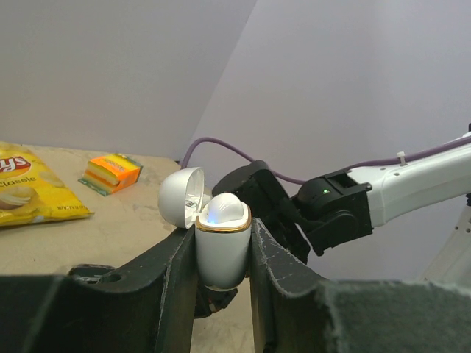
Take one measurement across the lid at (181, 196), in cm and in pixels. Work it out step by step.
Physical size ≈ 2.4 cm
Edge pixels: (181, 169), (181, 227)
Size in the image = 227 - 169 = 58 px
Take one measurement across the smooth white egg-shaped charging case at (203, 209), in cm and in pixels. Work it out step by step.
Physical size ≈ 5.0 cm
Edge pixels: (180, 170), (244, 276)
Size in the image = √((244 - 180)² + (276 - 170)²) = 124 px
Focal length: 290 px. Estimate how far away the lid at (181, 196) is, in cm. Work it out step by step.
Depth = focal length · physical size / size in the image = 290 · 2.4 / 58 = 12.0 cm
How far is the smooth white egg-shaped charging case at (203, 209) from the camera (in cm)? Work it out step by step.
Depth = focal length · physical size / size in the image = 290 · 5.0 / 124 = 11.7 cm
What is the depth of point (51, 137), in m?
0.649
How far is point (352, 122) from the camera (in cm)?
73.7
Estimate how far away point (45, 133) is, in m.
0.635
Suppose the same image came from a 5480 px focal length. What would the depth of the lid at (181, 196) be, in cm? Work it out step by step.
Depth = focal length · physical size / size in the image = 5480 · 2.4 / 58 = 226.8 cm
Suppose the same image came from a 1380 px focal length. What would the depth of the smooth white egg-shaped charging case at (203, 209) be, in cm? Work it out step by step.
Depth = focal length · physical size / size in the image = 1380 · 5.0 / 124 = 55.6 cm
